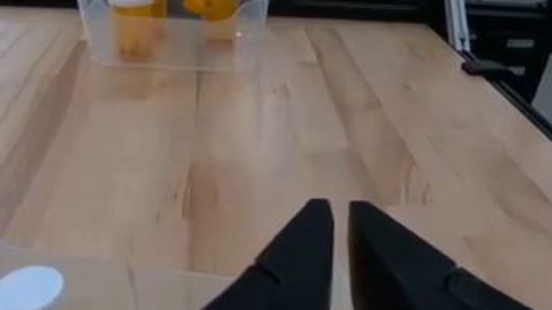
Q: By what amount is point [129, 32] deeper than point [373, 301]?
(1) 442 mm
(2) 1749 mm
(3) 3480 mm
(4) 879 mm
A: 1
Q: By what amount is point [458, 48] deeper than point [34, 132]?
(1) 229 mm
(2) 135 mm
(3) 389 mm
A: 1
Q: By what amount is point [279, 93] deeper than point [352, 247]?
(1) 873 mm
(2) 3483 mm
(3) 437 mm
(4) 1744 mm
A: 3
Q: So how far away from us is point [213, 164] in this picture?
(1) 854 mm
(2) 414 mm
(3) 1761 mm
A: 2
